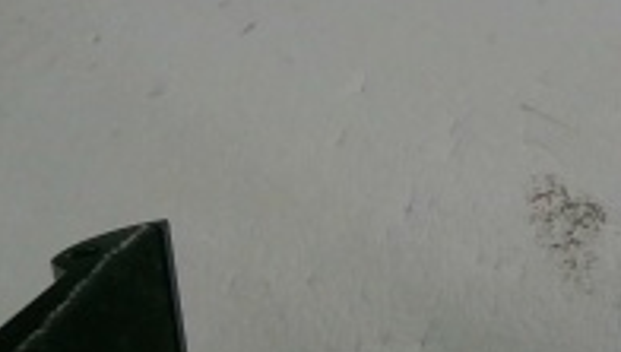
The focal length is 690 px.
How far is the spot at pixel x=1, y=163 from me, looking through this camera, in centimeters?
19.1 centimeters
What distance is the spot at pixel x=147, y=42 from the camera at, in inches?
8.3 inches
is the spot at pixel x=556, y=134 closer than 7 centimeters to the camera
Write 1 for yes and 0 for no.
0
